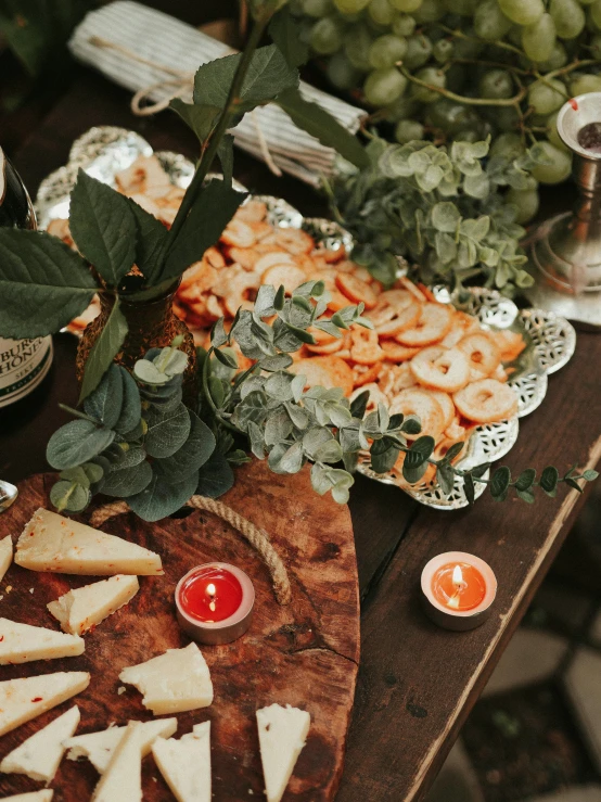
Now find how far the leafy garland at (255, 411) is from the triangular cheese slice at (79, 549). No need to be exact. Around 11cm
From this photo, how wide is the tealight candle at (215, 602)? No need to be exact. Around 4cm
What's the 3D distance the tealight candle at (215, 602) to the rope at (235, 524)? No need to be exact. Around 4cm
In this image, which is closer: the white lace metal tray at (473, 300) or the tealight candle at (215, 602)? The tealight candle
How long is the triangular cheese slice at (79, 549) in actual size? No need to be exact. Around 7cm
